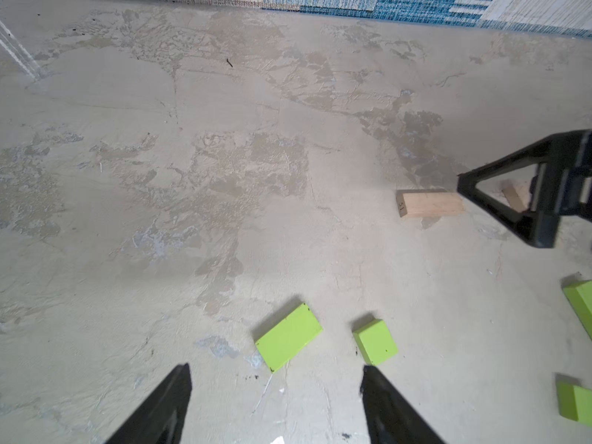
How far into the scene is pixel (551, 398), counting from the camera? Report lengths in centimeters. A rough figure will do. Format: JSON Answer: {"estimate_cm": 28}
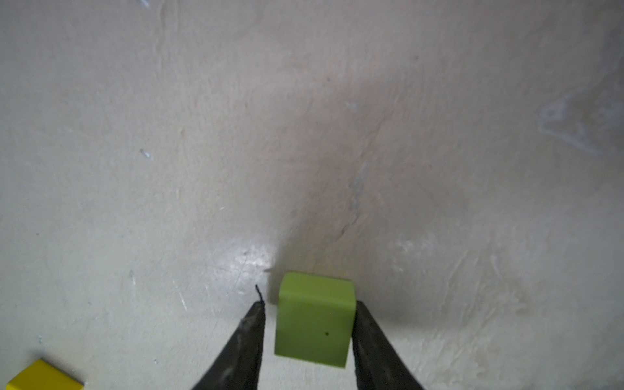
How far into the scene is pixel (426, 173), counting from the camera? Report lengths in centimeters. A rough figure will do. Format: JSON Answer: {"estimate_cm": 8}
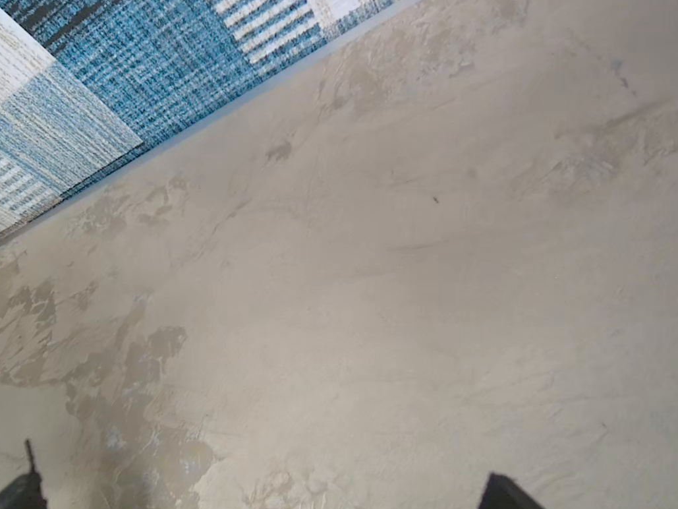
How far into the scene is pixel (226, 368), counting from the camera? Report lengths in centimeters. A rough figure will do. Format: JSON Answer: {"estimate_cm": 29}
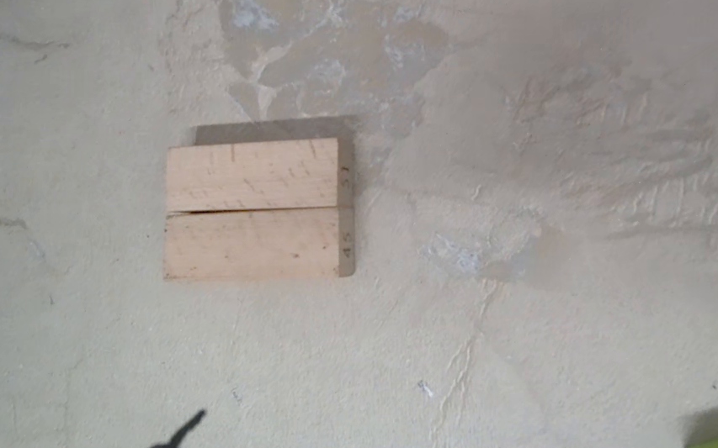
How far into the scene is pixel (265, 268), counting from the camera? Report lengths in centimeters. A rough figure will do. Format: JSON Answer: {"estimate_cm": 23}
